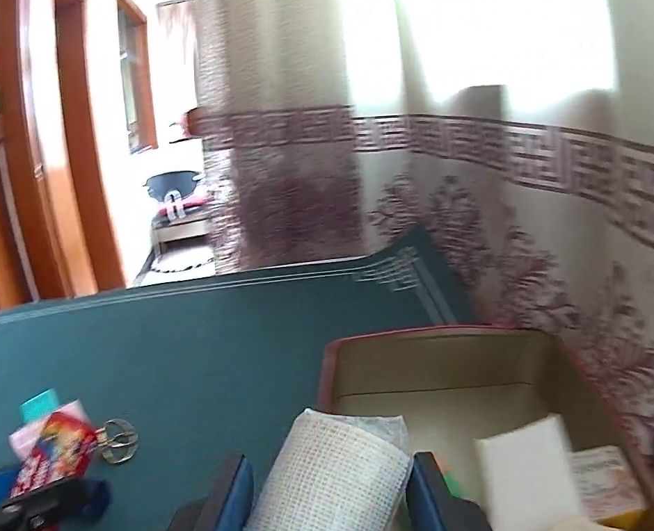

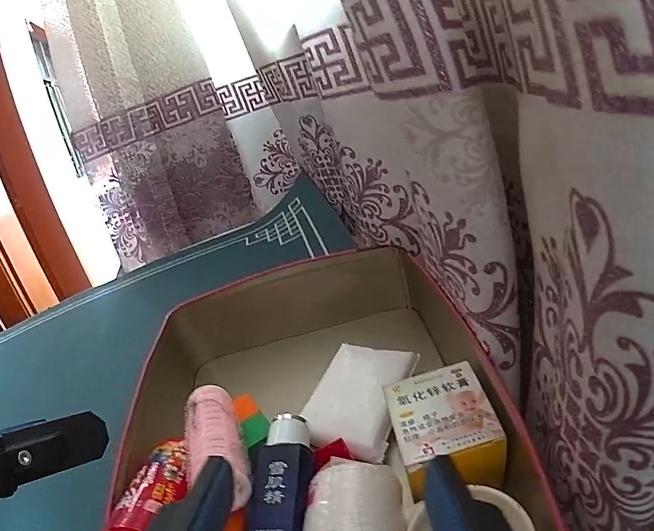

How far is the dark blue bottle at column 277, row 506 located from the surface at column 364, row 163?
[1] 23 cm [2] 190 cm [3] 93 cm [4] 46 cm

1

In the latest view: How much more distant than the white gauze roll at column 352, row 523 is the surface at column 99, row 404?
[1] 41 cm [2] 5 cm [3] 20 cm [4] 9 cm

3

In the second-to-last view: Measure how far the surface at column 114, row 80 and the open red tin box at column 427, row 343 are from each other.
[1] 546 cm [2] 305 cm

2

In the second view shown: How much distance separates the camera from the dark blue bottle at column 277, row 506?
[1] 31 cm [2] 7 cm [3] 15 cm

3

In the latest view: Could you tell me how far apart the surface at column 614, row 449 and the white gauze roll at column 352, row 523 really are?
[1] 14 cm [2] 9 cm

2

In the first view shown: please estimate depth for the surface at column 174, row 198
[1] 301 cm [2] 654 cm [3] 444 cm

1

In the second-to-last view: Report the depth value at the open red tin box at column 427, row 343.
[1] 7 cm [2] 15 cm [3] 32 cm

3

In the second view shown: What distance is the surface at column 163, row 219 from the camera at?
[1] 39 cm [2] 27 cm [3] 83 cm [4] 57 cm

4

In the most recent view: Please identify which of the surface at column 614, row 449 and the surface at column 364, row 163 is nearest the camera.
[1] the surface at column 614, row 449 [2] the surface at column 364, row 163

1

